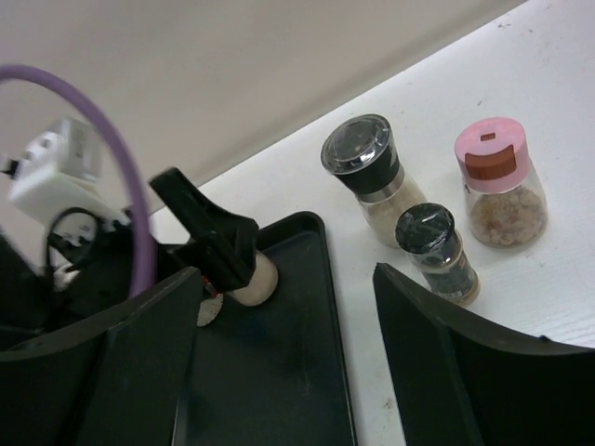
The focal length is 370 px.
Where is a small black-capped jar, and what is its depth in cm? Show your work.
Position in the image: (426, 234)
Edges: (416, 267), (462, 244)
Size in the image = sqrt((462 - 416)^2 + (267 - 244)^2) = 51 px
Real size ≈ 3.6 cm
Distance from the camera = focal length * real size / size in the image = 370 * 3.6 / 51 = 26.1 cm
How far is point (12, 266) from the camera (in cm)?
18.0
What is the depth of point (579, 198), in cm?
30.9
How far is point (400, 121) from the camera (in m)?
0.48
